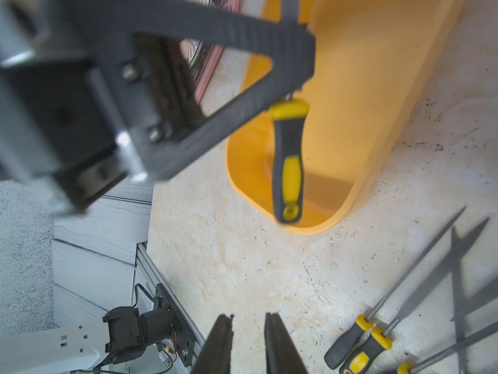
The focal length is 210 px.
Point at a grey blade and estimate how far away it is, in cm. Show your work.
Position in the image: (461, 248)
Edges: (398, 319), (487, 218)
Size in pixels = √((487 - 398)² + (319 - 218)²) = 135 px
Real size ≈ 9.8 cm
Depth = focal length · real size / size in pixels = 210 · 9.8 / 135 = 15.2 cm
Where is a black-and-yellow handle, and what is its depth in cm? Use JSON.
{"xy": [378, 343], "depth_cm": 18.1}
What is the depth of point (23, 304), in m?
0.79
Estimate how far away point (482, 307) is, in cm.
14.5
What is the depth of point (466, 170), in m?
0.15
